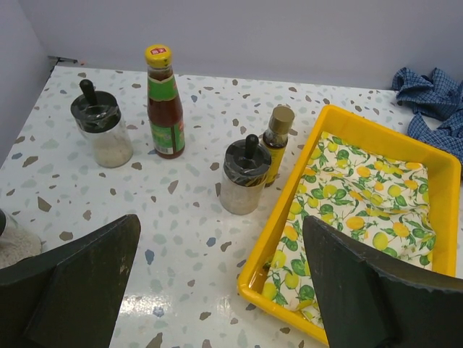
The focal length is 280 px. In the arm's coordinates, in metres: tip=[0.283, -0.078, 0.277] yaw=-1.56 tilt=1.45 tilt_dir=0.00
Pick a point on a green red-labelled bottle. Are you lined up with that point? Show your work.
Green red-labelled bottle: at (164, 101)
Spot straight below the gripper: (210, 312)
Error right in the image ~ -0.076 m
Error up in the image ~ 0.242 m
Image right, in the arm's axes = (cos(yaw), sin(yaw)) = (cos(-1.56), sin(-1.56)) = (0.011, -1.000)
Image up, in the arm's axes = (-sin(yaw), cos(yaw)) = (1.000, 0.011)
Move = error right * image right + error up * image up = -0.076 * (0.011, -1.000) + 0.242 * (1.000, 0.011) = (0.241, 0.079) m
New position = tip + move = (0.283, -0.078) + (0.241, 0.079) = (0.524, 0.001) m
Distance to move = sqrt(0.241**2 + 0.079**2) = 0.254 m
Lined up (within 0.02 m)? 0.254 >= 0.02, so no
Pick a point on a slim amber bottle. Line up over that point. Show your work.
Slim amber bottle: at (275, 141)
Spot straight below the gripper: (210, 312)
Error right in the image ~ 0.077 m
Error up in the image ~ 0.195 m
Image right, in the arm's axes = (cos(yaw), sin(yaw)) = (cos(-1.56), sin(-1.56)) = (0.011, -1.000)
Image up, in the arm's axes = (-sin(yaw), cos(yaw)) = (1.000, 0.011)
Move = error right * image right + error up * image up = 0.077 * (0.011, -1.000) + 0.195 * (1.000, 0.011) = (0.196, -0.075) m
New position = tip + move = (0.283, -0.078) + (0.196, -0.075) = (0.479, -0.153) m
Distance to move = sqrt(0.196**2 + (-0.075)**2) = 0.210 m
Lined up already (within 0.02 m)? 0.210 >= 0.02, so no
